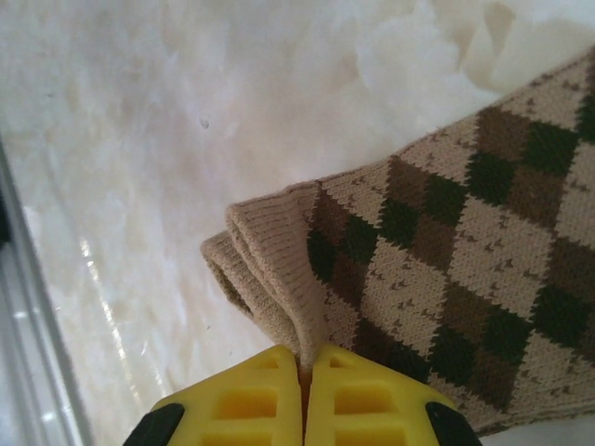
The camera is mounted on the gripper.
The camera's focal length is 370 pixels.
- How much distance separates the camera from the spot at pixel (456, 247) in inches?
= 3.9
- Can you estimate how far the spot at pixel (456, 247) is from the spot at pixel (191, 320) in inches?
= 4.9
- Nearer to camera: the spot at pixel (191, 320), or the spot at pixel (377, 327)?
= spot at pixel (377, 327)
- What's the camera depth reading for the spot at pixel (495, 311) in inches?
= 3.7
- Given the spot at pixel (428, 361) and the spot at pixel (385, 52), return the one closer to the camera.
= spot at pixel (428, 361)
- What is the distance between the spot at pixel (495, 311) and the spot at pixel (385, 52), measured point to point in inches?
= 3.5
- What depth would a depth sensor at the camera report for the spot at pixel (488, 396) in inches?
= 3.7
